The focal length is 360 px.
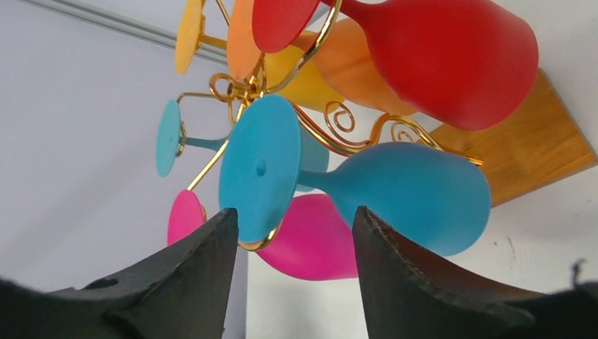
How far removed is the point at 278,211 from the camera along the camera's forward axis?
6.37 inches

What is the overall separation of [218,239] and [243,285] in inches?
32.94

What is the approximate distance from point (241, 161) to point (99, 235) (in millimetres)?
670

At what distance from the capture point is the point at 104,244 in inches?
28.98

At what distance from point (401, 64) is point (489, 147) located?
10.38 inches

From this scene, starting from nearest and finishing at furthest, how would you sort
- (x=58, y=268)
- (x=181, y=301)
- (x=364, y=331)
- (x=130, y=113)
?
(x=181, y=301), (x=364, y=331), (x=58, y=268), (x=130, y=113)

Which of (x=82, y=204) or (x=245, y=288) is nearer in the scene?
(x=82, y=204)

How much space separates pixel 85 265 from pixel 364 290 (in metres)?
0.754

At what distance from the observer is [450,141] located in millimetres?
455

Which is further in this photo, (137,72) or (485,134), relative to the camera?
(137,72)

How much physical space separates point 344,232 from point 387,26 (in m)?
0.168

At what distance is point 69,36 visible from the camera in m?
0.761

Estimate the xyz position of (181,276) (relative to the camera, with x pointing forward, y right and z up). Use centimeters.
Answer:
(8.0, -2.6, -2.4)

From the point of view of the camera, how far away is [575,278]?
0.347 meters

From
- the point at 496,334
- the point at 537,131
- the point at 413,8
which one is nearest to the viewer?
the point at 496,334

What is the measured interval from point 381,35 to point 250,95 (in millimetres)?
98

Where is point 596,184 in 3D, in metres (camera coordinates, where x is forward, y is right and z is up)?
(0.345, 0.291, -0.015)

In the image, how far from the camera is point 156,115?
0.844 meters

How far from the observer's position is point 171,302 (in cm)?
7.0

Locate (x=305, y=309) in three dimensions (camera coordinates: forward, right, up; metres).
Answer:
(0.677, 0.012, -0.266)

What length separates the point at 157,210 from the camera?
810 mm

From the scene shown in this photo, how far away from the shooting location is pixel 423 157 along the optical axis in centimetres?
23.8
